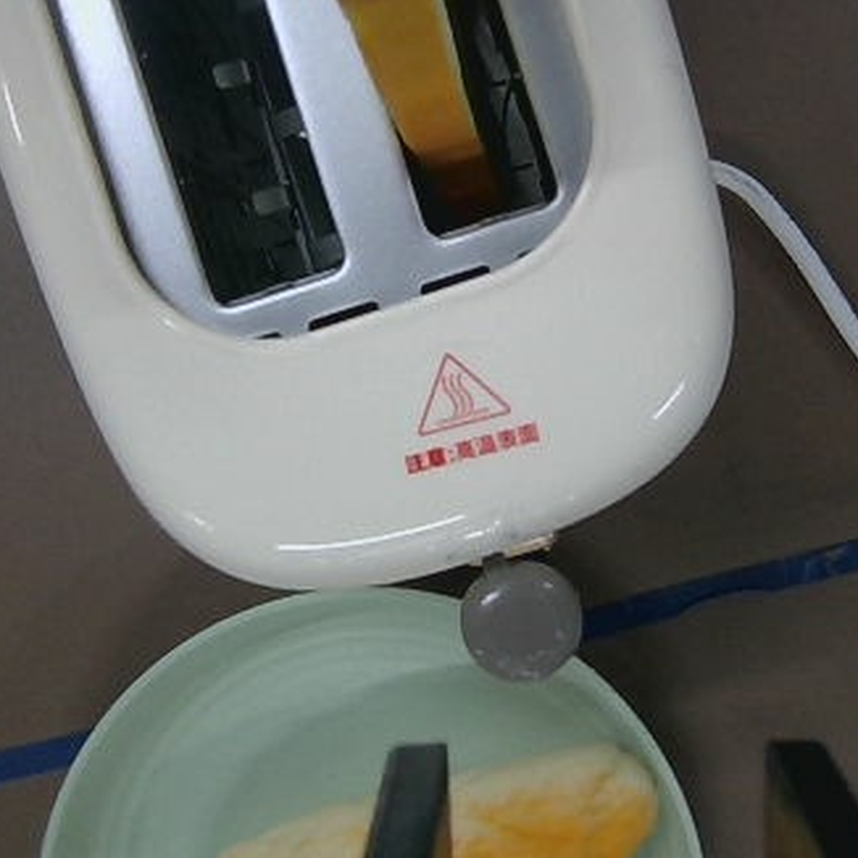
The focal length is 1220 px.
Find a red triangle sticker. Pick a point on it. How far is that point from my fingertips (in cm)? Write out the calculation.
Where the fingertips would meet: pixel (608, 823), depth ≈ 16.0 cm
Red triangle sticker: pixel (461, 401), depth ≈ 22.3 cm
Forward = object depth − fingertip depth = 22.3 − 16.0 = 6.3 cm
Right of the fingertips ≈ -2.3 cm
Down from the fingertips ≈ -5.3 cm
Total distance = √(forward² + right² + down²) = √(6.3² + (-2.3)² + (-5.3)²) = 8.5 cm
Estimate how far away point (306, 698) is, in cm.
37.5
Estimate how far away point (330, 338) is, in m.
0.22
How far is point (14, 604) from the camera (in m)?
0.38
